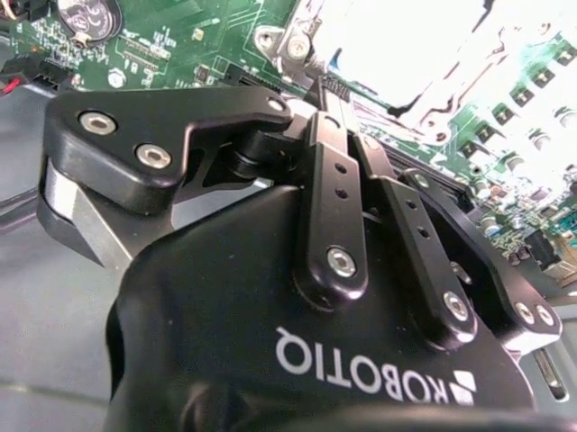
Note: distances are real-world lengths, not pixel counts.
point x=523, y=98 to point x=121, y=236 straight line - 16.1 cm
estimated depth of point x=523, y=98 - 14.8 cm
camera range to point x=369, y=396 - 6.4 cm
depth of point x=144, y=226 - 8.1 cm
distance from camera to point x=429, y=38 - 13.2 cm
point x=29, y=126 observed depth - 14.2 cm
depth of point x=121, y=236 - 7.7 cm
